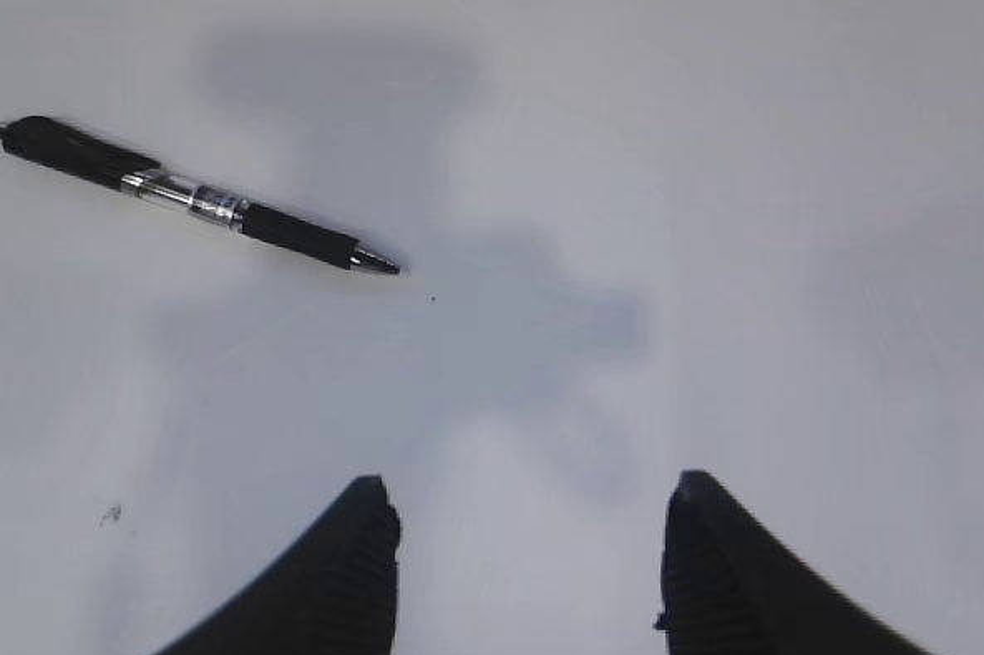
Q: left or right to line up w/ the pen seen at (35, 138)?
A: I'd say left.
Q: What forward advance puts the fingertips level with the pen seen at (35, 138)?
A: Around 183 millimeters forward.
